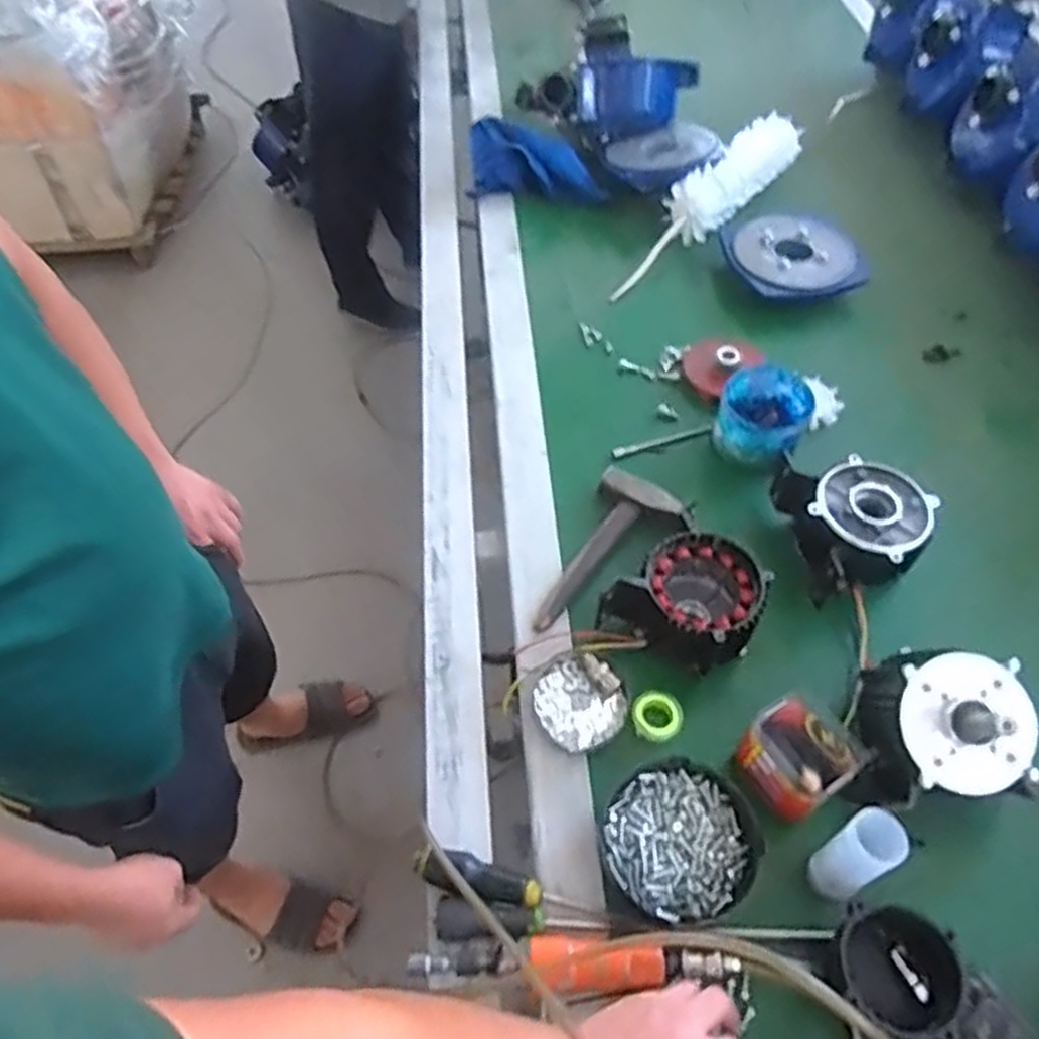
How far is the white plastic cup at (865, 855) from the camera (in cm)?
69.9
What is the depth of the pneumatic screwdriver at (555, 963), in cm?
67.3
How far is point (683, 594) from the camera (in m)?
0.833
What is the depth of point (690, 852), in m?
0.719
